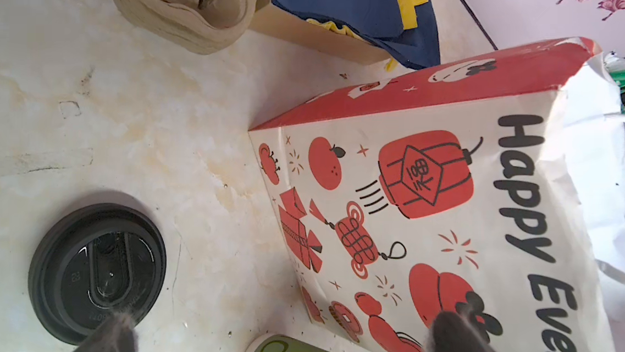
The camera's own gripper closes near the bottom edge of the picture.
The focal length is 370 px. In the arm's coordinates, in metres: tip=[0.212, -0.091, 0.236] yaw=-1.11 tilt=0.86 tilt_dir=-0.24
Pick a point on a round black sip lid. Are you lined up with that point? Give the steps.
Round black sip lid: at (99, 263)
Spot straight below the gripper: (100, 246)
Offset right in the image ≈ 0.000 m
Offset up in the image ≈ -0.010 m
Image right, in the arm's axes = (cos(yaw), sin(yaw)) = (cos(-1.11), sin(-1.11)) = (0.445, -0.896)
Image up, in the arm's axes = (-sin(yaw), cos(yaw)) = (0.896, 0.445)
Move = offset right × image right + offset up × image up = 0.000 × (0.445, -0.896) + (-0.010) × (0.896, 0.445) = (-0.009, -0.004) m
Goal = tip + move = (0.212, -0.091) + (-0.009, -0.004) = (0.203, -0.095) m
Length of the move = √((-0.009)² + (-0.004)²) = 0.010 m
Lined up (within 0.02 m)? 0.010 < 0.02, so yes
